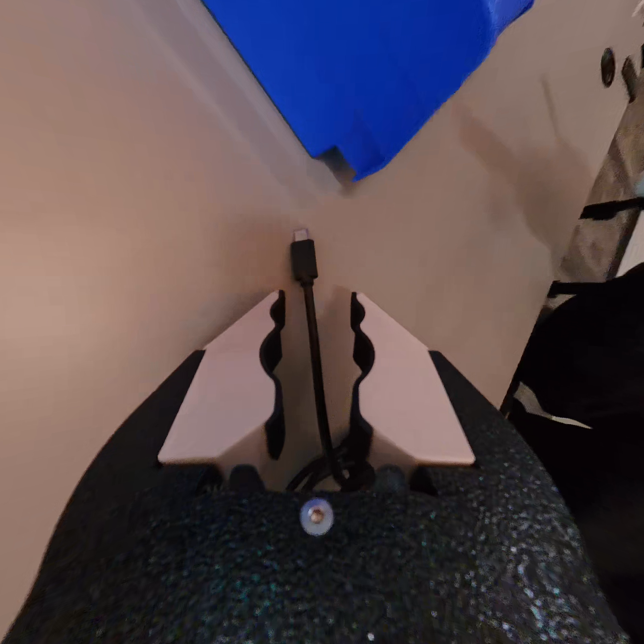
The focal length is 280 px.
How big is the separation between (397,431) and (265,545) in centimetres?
3.7

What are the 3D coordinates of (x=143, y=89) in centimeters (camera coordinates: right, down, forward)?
(-7.3, -9.5, 11.4)

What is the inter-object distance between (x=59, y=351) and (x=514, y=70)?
353mm

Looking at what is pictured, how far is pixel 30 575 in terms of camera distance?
0.115 meters

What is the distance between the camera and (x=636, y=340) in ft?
0.941

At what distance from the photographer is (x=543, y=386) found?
38.3cm

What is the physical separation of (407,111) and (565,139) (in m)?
0.300

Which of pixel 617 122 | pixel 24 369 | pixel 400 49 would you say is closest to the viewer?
pixel 400 49

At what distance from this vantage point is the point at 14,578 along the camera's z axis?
113 mm

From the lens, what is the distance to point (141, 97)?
114 mm

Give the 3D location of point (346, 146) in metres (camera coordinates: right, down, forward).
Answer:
(0.011, -0.078, 0.125)

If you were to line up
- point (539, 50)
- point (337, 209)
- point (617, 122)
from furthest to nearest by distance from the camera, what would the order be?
1. point (617, 122)
2. point (539, 50)
3. point (337, 209)

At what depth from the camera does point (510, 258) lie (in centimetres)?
25.8

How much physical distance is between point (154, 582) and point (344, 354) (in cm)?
14.6

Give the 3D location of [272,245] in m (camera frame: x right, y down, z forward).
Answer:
(-0.027, -0.041, 0.149)

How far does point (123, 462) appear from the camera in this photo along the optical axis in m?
0.061

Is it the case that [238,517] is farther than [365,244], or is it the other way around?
[365,244]

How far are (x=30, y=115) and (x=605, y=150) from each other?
490 mm

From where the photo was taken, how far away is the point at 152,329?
0.127 metres

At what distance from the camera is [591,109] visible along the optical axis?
0.962ft

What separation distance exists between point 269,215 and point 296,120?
0.046 m

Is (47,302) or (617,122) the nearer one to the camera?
(47,302)

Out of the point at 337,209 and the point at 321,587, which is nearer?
the point at 321,587
